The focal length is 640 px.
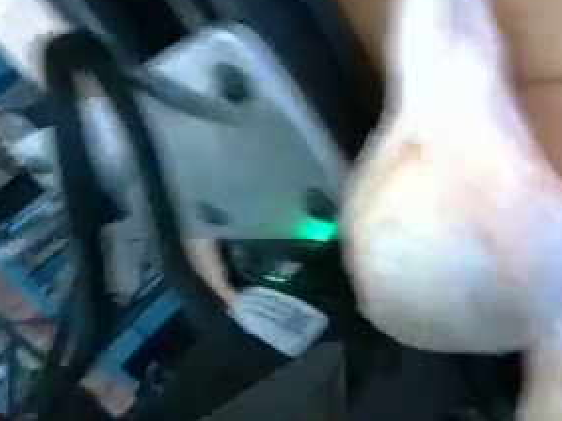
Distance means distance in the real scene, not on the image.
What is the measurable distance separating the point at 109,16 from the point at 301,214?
62mm

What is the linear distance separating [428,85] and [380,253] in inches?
1.14

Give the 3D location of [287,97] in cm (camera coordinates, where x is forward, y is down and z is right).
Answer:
(12.7, -2.1, 0.2)

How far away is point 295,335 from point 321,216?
2.7 centimetres

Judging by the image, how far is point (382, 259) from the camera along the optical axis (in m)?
0.109

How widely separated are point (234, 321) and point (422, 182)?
6.7 centimetres

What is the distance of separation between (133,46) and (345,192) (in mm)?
62

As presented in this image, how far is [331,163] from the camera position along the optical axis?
0.132m

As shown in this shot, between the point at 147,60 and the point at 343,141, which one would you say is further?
the point at 147,60

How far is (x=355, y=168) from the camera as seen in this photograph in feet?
0.437

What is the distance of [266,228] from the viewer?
16.6cm

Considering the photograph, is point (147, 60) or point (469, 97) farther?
point (147, 60)

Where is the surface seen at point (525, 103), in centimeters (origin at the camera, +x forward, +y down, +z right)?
(11.6, -2.0, 4.6)

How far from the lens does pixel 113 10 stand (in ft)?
0.523

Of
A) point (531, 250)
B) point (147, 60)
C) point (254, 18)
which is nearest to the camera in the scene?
point (531, 250)

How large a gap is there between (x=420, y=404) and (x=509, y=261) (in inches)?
1.88

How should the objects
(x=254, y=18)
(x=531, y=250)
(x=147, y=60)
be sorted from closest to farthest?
1. (x=531, y=250)
2. (x=254, y=18)
3. (x=147, y=60)

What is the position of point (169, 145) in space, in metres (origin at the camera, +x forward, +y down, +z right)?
(0.166, -0.015, -0.026)

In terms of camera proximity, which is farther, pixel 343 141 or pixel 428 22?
pixel 343 141

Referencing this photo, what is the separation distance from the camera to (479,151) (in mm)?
101

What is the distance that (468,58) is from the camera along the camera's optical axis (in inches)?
4.04

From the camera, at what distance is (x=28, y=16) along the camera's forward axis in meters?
0.238

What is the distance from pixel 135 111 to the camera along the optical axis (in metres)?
0.148
